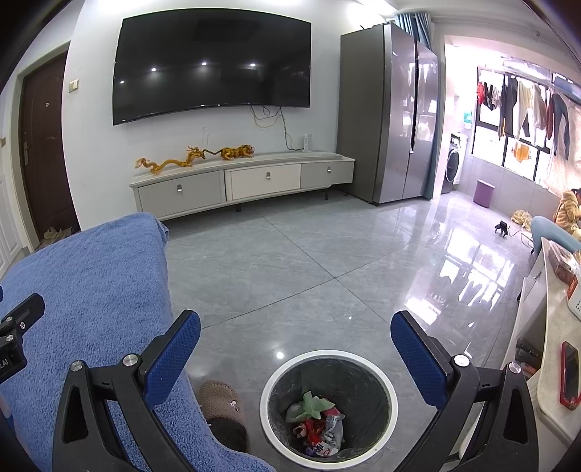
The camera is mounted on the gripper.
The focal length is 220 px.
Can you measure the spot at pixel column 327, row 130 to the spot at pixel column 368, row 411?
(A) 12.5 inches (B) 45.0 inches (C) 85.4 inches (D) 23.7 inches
C

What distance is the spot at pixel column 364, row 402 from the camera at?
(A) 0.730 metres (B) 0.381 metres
B

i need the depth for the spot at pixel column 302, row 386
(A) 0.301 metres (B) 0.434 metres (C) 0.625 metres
B

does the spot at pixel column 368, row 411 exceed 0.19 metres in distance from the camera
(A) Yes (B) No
A

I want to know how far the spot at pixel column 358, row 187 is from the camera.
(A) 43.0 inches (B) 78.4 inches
B

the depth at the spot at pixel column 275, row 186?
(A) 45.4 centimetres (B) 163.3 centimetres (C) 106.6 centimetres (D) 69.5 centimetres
B

